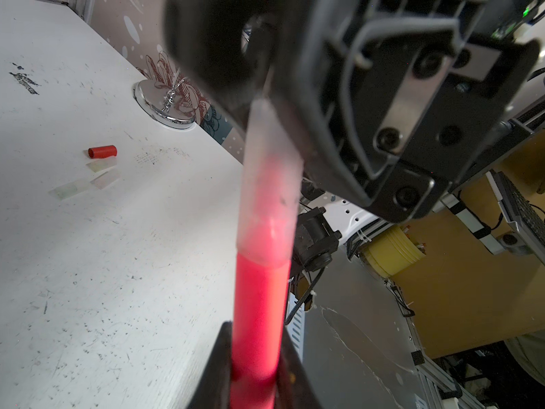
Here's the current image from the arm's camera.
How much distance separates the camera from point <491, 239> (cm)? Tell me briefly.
The distance between the lens and point <491, 239> is 65.5 cm.
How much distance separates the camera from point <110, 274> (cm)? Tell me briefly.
The distance between the lens and point <110, 274> is 26.9 cm.
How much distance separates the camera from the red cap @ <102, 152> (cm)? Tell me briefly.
The distance between the lens and the red cap @ <102, 152> is 34.2 cm.
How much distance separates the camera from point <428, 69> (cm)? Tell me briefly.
The distance between the lens and point <428, 69> is 7.2 cm.
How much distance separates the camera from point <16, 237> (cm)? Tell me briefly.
The distance between the lens and point <16, 237> is 22.5 cm.
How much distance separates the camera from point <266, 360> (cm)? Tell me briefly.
The distance between the lens and point <266, 360> is 6.6 cm.
